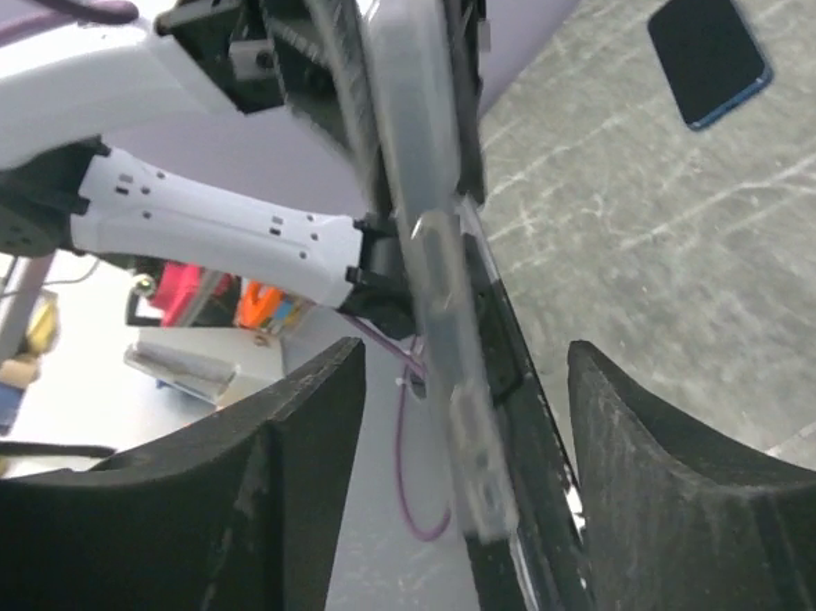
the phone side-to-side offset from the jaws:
18.3 centimeters right
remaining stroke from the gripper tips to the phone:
34.6 centimeters
